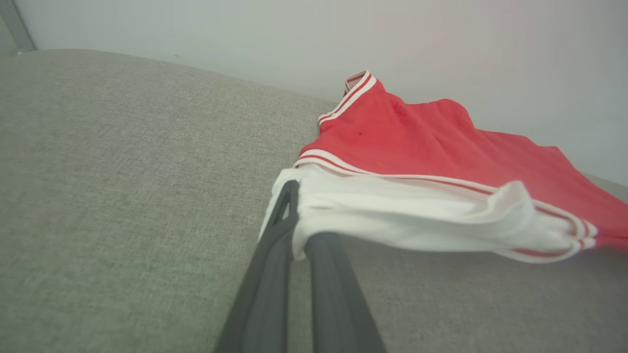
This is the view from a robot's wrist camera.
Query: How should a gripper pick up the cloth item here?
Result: Pinch a fold gently and lift slowly.
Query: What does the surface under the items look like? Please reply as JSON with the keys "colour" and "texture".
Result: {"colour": "grey", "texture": "fabric-like"}
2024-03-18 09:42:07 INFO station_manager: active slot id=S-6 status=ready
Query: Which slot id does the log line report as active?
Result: S-6
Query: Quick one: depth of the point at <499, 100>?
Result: approx. 18.3 in
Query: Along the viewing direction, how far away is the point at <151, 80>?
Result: approx. 9.9 in
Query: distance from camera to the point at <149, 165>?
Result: approx. 6.5 in
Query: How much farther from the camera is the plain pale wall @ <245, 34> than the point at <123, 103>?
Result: approx. 8.0 in
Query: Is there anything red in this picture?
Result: Yes, a red piece of fabric.
